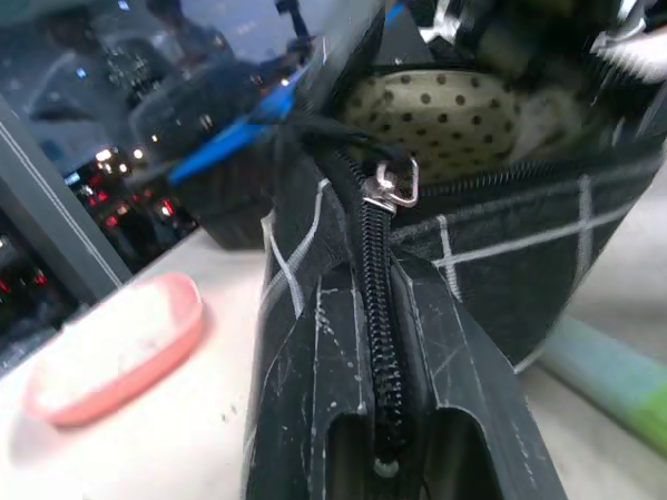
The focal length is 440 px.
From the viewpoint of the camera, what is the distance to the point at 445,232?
11.0 cm

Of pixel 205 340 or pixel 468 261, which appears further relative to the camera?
pixel 205 340

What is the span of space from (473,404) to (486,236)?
67 mm

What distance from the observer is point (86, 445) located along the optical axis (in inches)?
11.32

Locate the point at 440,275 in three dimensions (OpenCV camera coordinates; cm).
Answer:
(1.8, 0.4, 7.4)

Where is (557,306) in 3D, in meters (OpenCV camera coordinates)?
(0.075, 0.019, 0.147)

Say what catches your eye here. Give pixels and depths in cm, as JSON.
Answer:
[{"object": "zipper", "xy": [379, 317], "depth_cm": 7.1}]

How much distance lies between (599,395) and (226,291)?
308 mm

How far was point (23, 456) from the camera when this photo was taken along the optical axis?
0.30 meters

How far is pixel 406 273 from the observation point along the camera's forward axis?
75 millimetres

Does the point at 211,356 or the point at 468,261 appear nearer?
the point at 468,261

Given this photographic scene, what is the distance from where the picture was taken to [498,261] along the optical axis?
0.12m

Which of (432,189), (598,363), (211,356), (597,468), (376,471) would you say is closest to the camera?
(376,471)

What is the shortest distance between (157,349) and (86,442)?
0.08 m

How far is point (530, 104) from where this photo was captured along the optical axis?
0.16 metres

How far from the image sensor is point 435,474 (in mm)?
61

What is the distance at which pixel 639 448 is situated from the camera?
15.4 centimetres

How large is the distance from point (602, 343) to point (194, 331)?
26.1 centimetres
